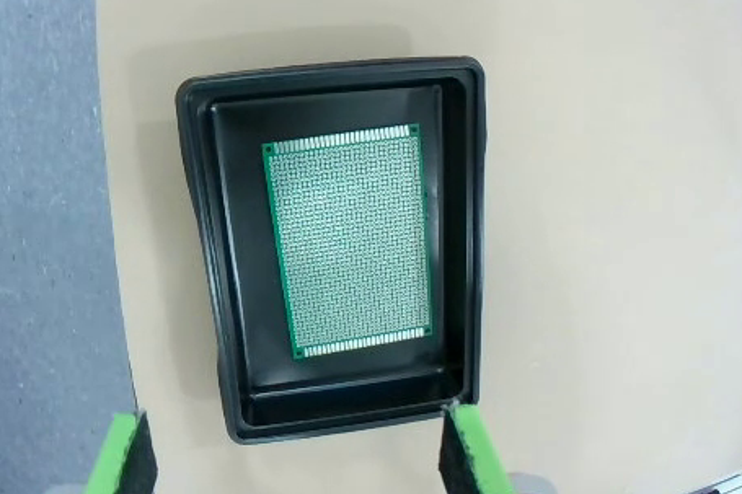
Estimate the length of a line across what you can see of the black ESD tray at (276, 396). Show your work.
True size ~ 13.1 cm
Edges: (205, 262), (481, 231)
Size in the image = sqrt((481 - 205)**2 + (262 - 231)**2) = 278 px
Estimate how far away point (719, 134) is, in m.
0.31
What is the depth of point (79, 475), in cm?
136.9
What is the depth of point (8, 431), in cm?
130.3
